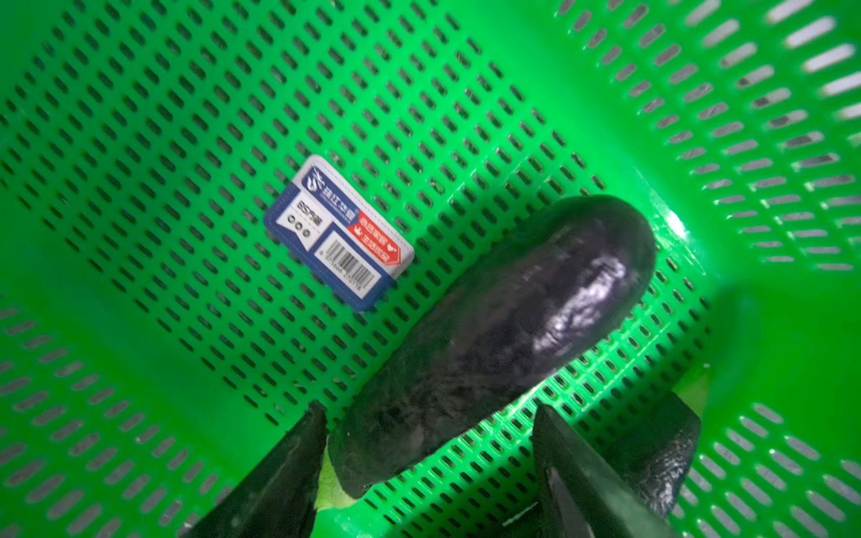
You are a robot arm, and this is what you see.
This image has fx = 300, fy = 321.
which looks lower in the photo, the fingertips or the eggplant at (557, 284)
the fingertips
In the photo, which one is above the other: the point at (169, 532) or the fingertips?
the fingertips
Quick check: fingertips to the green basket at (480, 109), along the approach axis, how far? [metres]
0.071 metres
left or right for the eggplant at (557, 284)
right
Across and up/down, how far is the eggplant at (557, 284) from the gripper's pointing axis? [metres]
0.037 metres to the right, then 0.042 metres up
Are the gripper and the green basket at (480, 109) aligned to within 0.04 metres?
no
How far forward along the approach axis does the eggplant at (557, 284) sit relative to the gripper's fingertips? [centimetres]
1.2 centimetres
